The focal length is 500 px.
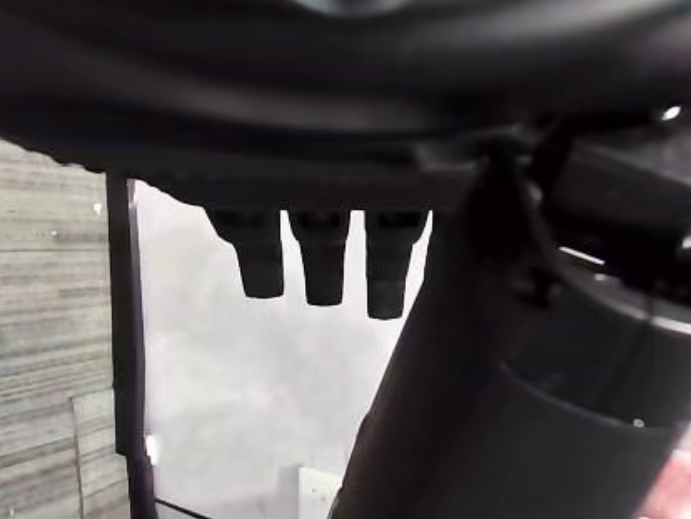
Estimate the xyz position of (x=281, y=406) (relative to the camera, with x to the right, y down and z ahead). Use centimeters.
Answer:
(-7.5, 17.6, 58.8)

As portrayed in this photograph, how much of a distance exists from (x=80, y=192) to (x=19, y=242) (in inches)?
4.18

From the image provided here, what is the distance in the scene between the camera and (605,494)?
0.053 metres

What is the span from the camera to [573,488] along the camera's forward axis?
5.3 cm

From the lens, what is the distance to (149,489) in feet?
2.446

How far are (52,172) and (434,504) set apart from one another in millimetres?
753

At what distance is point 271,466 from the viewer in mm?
602

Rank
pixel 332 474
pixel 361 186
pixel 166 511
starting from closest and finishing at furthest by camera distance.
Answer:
pixel 361 186 < pixel 332 474 < pixel 166 511

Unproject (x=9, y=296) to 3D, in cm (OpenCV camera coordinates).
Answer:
(-40.6, 4.8, 64.4)

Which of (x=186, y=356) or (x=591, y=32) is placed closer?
(x=591, y=32)

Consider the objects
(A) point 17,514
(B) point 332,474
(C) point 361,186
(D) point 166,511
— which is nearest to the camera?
(C) point 361,186

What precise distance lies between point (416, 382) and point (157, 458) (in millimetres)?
782

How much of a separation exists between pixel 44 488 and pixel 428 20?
800 millimetres

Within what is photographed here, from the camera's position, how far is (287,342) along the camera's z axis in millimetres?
576

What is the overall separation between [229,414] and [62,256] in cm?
30.6

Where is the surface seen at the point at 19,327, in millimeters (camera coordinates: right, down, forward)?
(-401, 88, 650)

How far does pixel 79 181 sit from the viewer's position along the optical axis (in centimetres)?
72.3

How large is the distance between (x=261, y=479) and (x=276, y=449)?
5.3 centimetres

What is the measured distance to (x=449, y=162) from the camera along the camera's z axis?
0.061m

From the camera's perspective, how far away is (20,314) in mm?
653

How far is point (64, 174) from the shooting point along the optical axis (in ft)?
2.316

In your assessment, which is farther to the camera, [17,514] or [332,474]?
[17,514]
